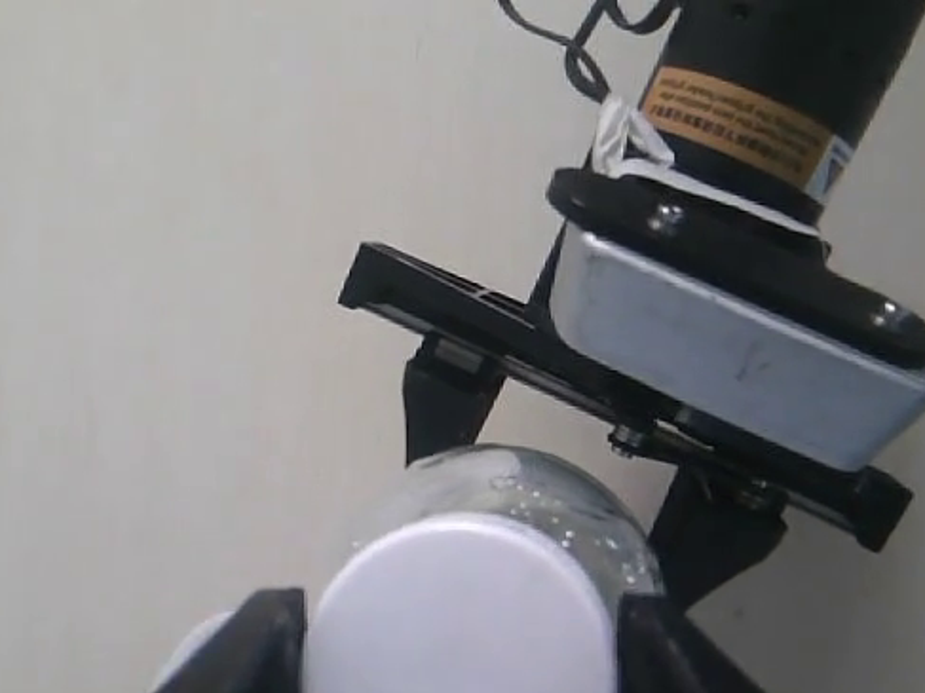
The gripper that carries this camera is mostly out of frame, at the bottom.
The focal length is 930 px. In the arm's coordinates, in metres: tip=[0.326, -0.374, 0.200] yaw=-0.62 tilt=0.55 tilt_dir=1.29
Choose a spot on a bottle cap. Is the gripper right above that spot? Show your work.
Bottle cap: at (466, 684)
Where the gripper would land: (473, 663)
Gap right in the picture: about 0.002 m
Gap up in the picture: about -0.001 m
Picture right, in the arm's axes = (cos(yaw), sin(yaw)) = (cos(-0.62), sin(-0.62)) = (0.814, -0.581)
Picture up, in the arm's axes = (-sin(yaw), cos(yaw)) = (0.581, 0.814)
Move = gap right * picture right + gap up * picture up = 0.002 * (0.814, -0.581) + (-0.001) * (0.581, 0.814) = (0.001, -0.002) m
New position = tip + move = (0.326, -0.374) + (0.001, -0.002) = (0.327, -0.376) m
Distance to move = sqrt(0.001^2 + (-0.002)^2) = 0.002 m
Lined up (within 0.02 m)? 0.002 < 0.02, so yes
